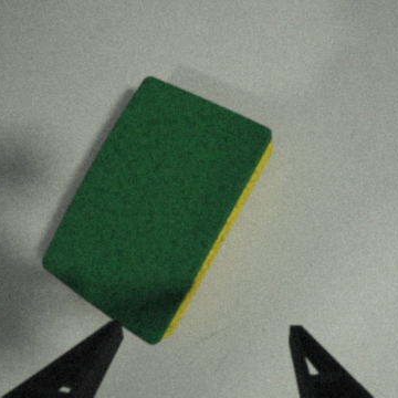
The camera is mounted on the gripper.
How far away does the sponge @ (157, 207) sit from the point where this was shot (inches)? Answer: 6.1 inches.
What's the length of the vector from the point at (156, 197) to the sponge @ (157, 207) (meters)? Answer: 0.004 meters.
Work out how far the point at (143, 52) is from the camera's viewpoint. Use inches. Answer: 8.0 inches.
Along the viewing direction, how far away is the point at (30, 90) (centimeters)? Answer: 21.7 centimeters.
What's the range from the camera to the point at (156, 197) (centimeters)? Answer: 15.6 centimeters.
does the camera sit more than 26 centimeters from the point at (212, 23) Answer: No.
